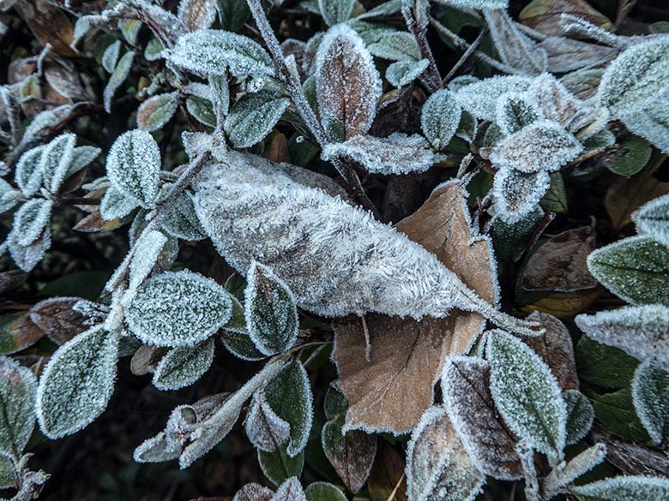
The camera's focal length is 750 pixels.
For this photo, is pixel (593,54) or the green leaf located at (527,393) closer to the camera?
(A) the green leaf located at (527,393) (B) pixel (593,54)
A
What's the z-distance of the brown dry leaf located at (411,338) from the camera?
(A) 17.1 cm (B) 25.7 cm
A
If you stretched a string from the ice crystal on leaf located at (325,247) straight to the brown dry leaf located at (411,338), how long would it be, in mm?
29 mm.
